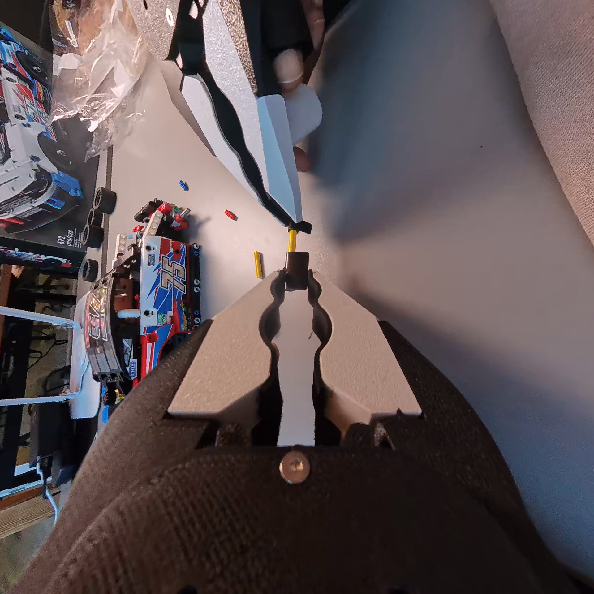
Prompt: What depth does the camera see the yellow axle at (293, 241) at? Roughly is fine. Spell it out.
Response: Sixteen centimetres.

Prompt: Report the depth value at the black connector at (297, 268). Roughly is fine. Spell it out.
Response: Fifteen centimetres.

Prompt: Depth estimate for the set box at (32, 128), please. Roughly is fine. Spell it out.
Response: Forty-seven centimetres.

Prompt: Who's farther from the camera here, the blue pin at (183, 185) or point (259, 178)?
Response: The blue pin at (183, 185).

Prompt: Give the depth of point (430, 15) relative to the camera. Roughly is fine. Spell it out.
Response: Fifteen centimetres.

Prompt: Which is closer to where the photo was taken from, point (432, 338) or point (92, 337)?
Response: Point (432, 338).

